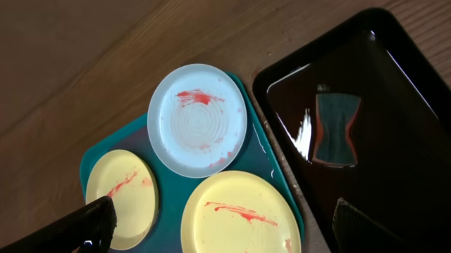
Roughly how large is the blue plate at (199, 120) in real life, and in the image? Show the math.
Physical span ~ 18.8 cm
Edge pixels: (197, 64), (197, 178)
Span in pixels = 178 - 64 = 114 px
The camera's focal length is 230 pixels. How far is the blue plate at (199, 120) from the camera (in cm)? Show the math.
Distance = focal length * physical span / span in pixels = 230 * 18.8 / 114 = 37.9 cm
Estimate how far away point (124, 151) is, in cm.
44.3
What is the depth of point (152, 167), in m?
0.433
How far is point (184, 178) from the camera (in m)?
0.400
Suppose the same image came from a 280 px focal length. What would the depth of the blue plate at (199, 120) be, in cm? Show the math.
Distance = focal length * physical span / span in pixels = 280 * 18.8 / 114 = 46.2 cm
